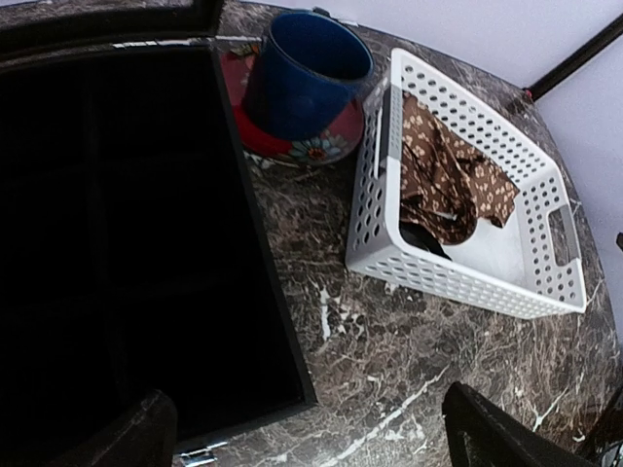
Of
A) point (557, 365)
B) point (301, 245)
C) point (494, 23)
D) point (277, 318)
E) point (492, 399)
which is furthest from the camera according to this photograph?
point (494, 23)

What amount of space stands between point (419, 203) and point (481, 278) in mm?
104

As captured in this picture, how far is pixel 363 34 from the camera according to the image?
41.8 centimetres

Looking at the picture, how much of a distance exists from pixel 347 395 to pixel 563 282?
0.288 metres

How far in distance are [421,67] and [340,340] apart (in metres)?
0.264

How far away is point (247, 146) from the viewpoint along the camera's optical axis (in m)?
0.270

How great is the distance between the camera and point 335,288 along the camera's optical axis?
262 millimetres

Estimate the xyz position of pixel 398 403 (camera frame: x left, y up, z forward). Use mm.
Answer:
(-79, -140, 246)

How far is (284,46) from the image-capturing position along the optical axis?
9.97 inches

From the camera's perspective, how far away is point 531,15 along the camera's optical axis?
43.6 cm

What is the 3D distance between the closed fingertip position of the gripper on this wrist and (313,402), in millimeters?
64

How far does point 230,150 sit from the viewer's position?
0.183 m

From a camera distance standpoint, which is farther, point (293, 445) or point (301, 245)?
point (301, 245)

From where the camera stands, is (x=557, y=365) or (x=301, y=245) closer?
(x=301, y=245)

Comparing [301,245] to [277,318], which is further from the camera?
[301,245]

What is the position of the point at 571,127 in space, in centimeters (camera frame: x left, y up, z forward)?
(-66.4, 26.4, 60.9)

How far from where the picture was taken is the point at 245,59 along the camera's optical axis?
0.299 m

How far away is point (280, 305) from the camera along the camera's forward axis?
16.1 centimetres

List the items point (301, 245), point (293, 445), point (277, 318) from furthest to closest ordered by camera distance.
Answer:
point (301, 245), point (293, 445), point (277, 318)

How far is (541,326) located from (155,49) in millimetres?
513

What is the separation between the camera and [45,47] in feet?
0.488

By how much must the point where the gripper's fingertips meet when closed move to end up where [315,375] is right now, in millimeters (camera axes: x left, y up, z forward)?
(-7, -49, 139)

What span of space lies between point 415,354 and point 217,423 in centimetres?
19.3

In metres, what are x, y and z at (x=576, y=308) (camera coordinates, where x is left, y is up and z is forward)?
(-0.284, -0.077, 0.260)

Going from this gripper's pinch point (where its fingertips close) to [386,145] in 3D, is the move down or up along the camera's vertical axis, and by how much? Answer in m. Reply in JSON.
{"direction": "up", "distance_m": 0.116}

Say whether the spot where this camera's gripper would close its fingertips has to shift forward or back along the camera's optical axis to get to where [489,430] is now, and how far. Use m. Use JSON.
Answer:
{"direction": "back", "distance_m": 0.028}

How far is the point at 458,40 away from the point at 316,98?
47.7 cm
